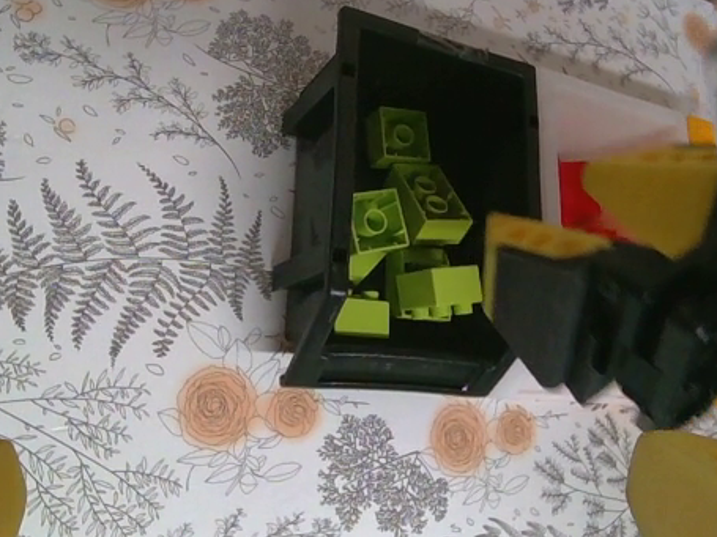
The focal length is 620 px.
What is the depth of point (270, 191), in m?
0.346
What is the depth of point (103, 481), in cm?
28.1
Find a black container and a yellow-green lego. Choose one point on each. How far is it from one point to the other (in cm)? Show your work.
Black container: pixel (475, 95), depth ≈ 34.6 cm
Yellow-green lego: pixel (397, 131), depth ≈ 36.4 cm
Difference across the image ≈ 4.5 cm
Depth difference = 36.4 − 34.6 = 1.8 cm
Total distance = √(difference across the image² + depth difference²) = √(4.5² + 1.8²) = 4.8 cm
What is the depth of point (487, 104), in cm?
35.2
